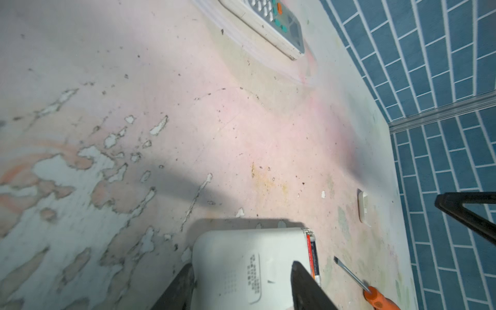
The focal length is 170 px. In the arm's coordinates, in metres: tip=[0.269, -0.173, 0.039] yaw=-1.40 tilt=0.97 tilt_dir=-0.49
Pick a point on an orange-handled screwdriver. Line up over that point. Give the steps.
Orange-handled screwdriver: at (376, 295)
Going straight down, the gripper lands at: (226, 266)
Offset right in the image ≈ 0.265 m
Offset up in the image ≈ -0.078 m
Image right, in the arm's axes = (cos(yaw), sin(yaw)) = (cos(-1.40), sin(-1.40)) = (0.170, -0.985)
Image up, in the arm's axes = (-sin(yaw), cos(yaw)) = (0.985, 0.170)
Move = offset right × image right + offset up × image up = 0.265 × (0.170, -0.985) + (-0.078) × (0.985, 0.170) = (-0.032, -0.274) m
New position = tip + move = (0.269, -0.173) + (-0.032, -0.274) = (0.237, -0.447) m
Length of the move = √((-0.032)² + (-0.274)²) = 0.276 m
Lined up already (within 0.02 m)? 0.276 ≥ 0.02, so no
